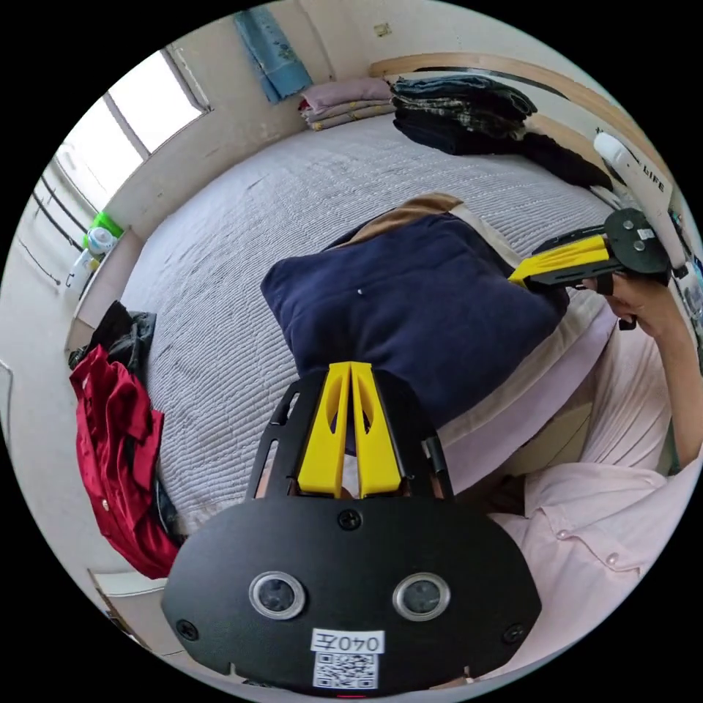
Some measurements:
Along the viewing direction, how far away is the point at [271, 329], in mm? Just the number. 278
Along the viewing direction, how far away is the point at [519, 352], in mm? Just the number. 151
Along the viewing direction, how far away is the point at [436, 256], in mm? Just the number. 191
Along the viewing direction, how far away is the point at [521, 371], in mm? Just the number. 185
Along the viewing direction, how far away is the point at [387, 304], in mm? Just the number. 179
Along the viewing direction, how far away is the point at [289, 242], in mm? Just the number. 351
